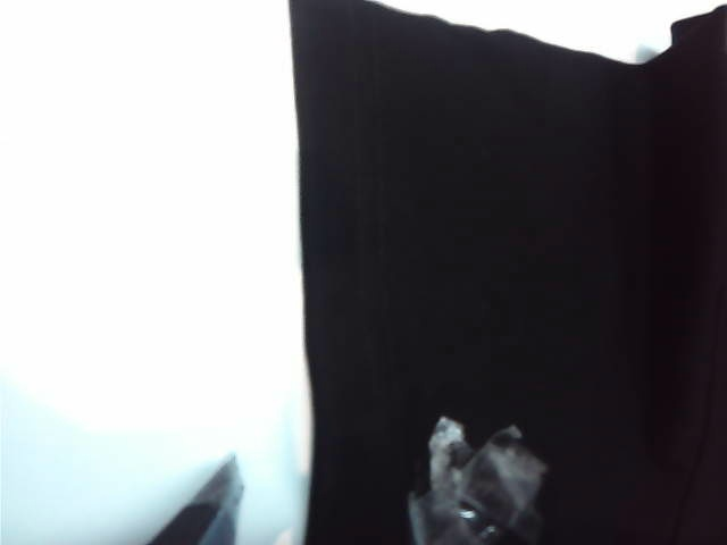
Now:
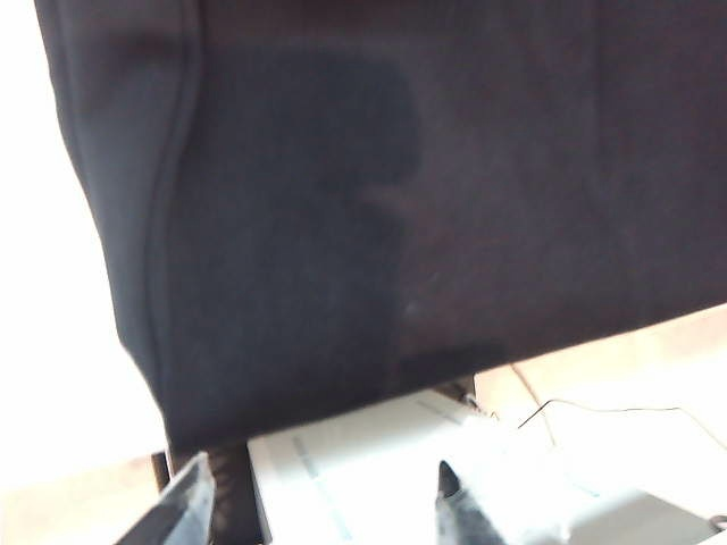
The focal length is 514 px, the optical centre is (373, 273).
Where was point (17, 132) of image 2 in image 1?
out of view
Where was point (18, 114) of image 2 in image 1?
out of view
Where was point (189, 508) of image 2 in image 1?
on the gripper
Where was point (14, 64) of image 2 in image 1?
out of view
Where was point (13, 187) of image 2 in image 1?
out of view
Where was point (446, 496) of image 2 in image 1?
on the gripper
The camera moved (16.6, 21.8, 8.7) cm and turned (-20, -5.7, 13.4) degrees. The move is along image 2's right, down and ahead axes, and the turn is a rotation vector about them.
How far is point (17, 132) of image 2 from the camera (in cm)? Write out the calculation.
Match in image 1: out of view, so can't triangulate
Depth ≈ 10.6 cm
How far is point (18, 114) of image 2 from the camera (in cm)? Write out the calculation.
Match in image 1: out of view, so can't triangulate
Depth ≈ 10.6 cm
